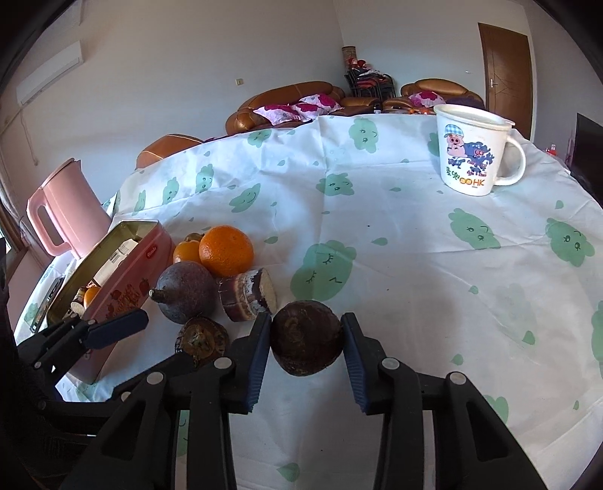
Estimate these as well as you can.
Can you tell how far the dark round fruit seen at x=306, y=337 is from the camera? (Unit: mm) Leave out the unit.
103

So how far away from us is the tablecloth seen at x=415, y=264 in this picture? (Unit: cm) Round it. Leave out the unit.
17

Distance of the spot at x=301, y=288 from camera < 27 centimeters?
Yes

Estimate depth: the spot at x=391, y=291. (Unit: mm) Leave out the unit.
153

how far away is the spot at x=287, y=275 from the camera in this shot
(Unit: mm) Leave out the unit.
185

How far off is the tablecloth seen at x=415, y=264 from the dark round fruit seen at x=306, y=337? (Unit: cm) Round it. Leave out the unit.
11

